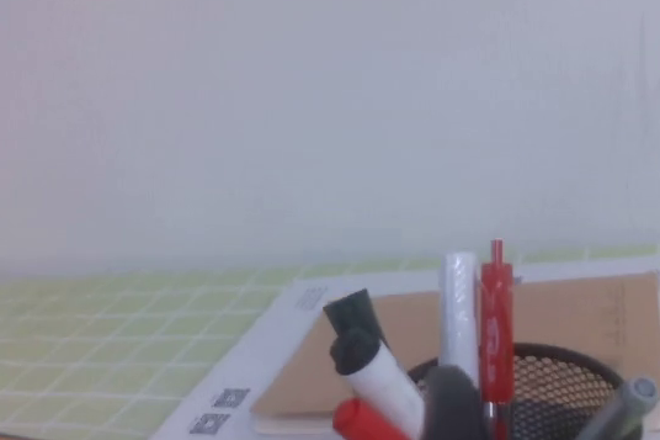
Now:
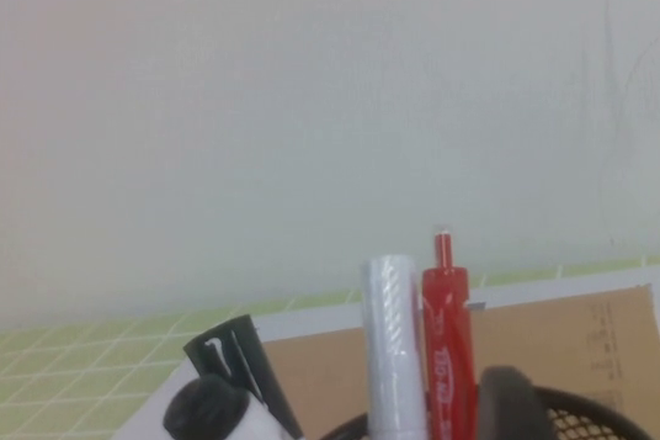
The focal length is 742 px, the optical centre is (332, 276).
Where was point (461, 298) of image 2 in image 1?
[507, 285]
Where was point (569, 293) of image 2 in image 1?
[592, 274]
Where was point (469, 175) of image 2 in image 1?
[515, 167]
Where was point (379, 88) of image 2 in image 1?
[442, 88]
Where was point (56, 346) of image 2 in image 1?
[147, 291]
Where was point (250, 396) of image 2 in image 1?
[381, 342]
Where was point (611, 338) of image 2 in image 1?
[621, 314]
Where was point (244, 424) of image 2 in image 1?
[377, 358]
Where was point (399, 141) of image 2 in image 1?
[456, 134]
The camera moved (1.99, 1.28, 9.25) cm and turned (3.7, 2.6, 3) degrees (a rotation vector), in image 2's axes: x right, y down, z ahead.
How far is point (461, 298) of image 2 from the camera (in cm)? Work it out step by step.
Same point in image 1: (507, 285)
Lens distortion: small
With the camera's turn undone = (507, 285) rotated by (-3.7, -2.6, -3) degrees = (474, 324)
Disparity in y = 324 - 298 = 26 px
Pixels from centre = 324 - 276 = 48 px
Depth = (focal length · move down - pixels from centre · move ahead) / disparity = (742 · 1.28 - 48 · 9.25) / 26 = (949.76 - 444) / 26 = 505.76 / 26 = 19.5 cm
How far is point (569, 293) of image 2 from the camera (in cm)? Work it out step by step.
Same point in image 1: (592, 274)
Lens distortion: small
With the camera's turn undone = (592, 274) rotated by (-3.7, -2.6, -3) degrees = (556, 309)
Disparity in y = 309 - 293 = 16 px
Pixels from centre = 309 - 276 = 33 px
Depth = (focal length · move down - pixels from centre · move ahead) / disparity = (742 · 1.28 - 33 · 9.25) / 16 = (949.76 - 305.25) / 16 = 644.51 / 16 = 40.3 cm
